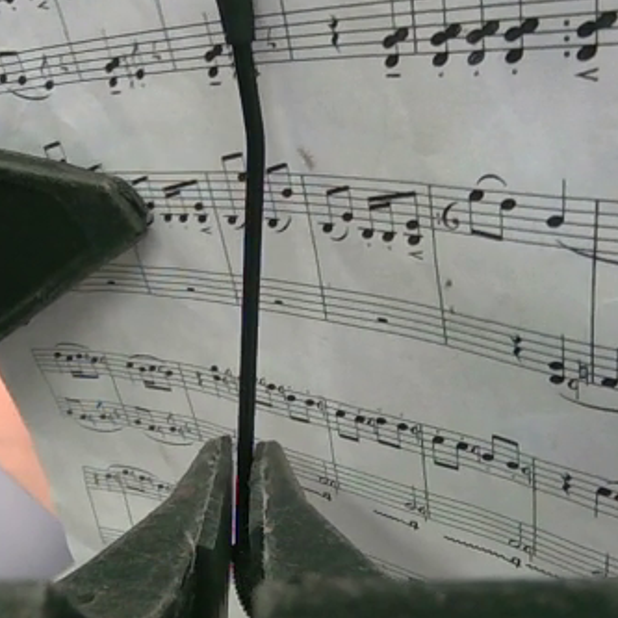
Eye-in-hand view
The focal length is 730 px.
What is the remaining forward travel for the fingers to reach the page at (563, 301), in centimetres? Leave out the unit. 0.8
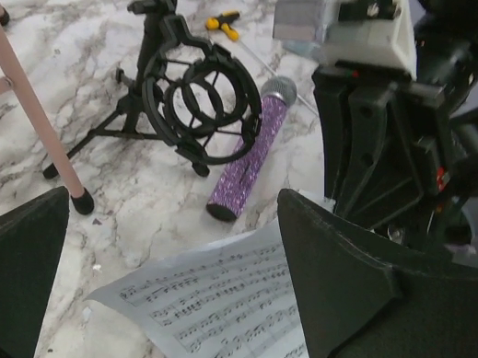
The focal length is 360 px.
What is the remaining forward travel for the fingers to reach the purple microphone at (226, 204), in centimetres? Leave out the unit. 12.1
